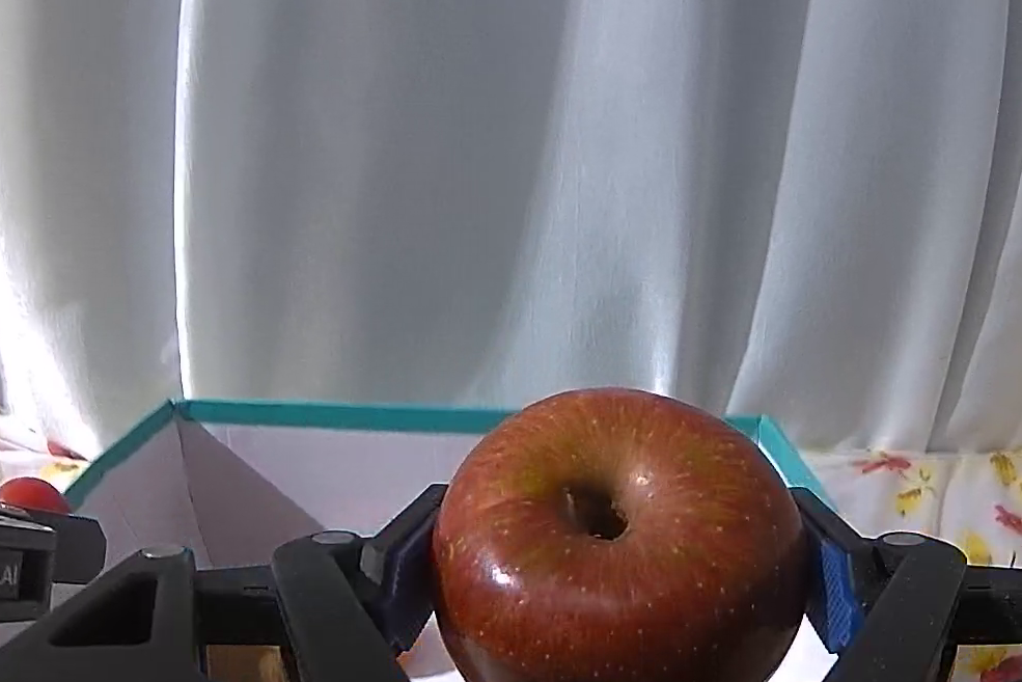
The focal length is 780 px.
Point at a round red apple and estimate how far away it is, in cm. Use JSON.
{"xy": [618, 550], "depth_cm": 10.1}
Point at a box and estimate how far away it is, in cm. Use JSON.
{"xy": [227, 480], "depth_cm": 34.1}
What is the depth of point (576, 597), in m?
0.10
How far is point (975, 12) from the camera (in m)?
0.39
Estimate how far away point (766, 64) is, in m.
0.41
